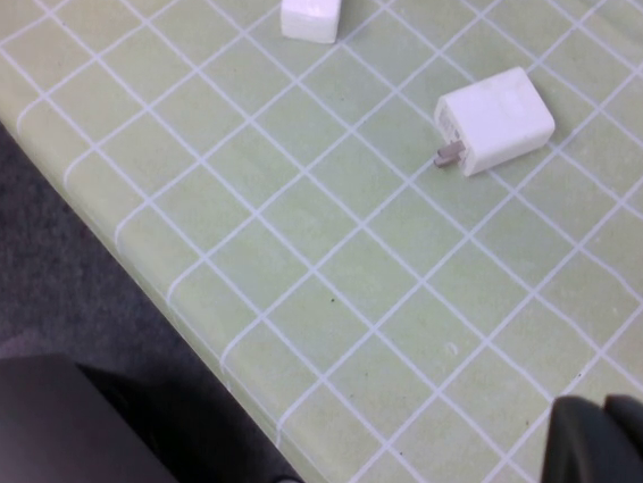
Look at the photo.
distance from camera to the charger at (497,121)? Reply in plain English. Relative to the camera, the charger at (497,121) sits at a depth of 38.8 centimetres.
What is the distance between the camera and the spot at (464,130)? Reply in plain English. From the look of it, the spot at (464,130) is 38.6 centimetres from the camera.
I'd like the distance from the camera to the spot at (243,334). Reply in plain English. In camera coordinates, the spot at (243,334) has a depth of 37.2 centimetres.
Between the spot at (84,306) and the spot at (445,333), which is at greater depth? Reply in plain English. Out of the spot at (84,306) and the spot at (445,333), the one further from the camera is the spot at (84,306).
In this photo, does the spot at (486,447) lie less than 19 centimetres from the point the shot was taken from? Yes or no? No.
